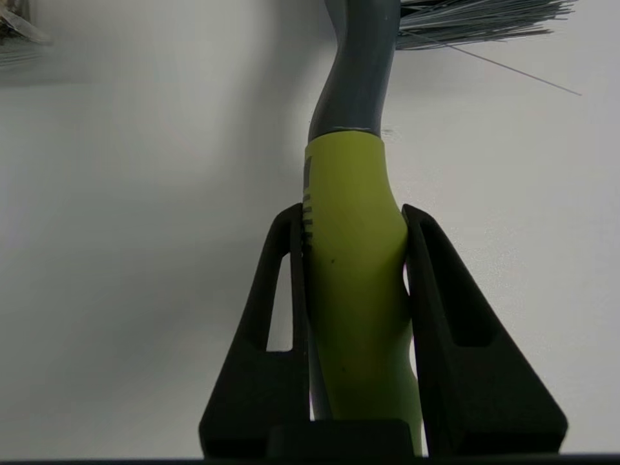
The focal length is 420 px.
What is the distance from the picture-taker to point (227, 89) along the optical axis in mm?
166

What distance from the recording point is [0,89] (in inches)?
6.07

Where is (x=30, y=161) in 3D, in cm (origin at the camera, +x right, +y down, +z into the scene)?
(-10.3, -2.6, 15.6)

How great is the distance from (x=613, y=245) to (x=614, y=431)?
91mm

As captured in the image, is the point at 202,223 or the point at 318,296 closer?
the point at 318,296

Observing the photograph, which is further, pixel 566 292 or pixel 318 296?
pixel 566 292

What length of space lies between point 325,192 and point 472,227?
10.2 centimetres

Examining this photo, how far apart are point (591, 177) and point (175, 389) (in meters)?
0.21

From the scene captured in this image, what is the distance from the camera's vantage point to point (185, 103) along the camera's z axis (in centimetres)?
16.4

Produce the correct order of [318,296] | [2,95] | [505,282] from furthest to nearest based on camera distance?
[505,282] → [2,95] → [318,296]

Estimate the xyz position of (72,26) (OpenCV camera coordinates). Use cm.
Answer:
(-8.8, -7.6, 15.8)

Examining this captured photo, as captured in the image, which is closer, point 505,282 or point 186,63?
point 186,63

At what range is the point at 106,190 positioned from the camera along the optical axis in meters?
0.16

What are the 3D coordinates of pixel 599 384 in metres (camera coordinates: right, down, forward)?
(0.139, 0.073, 0.193)

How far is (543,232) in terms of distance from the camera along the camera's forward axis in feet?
0.62

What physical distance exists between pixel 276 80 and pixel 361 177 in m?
0.08

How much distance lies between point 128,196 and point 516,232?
0.542 feet

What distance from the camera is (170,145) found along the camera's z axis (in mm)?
163

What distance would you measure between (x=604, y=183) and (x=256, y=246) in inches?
6.55

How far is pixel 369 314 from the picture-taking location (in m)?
0.10

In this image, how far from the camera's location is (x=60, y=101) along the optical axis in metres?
0.16

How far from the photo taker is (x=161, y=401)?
0.16 meters

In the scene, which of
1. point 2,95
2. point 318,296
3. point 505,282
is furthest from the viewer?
point 505,282
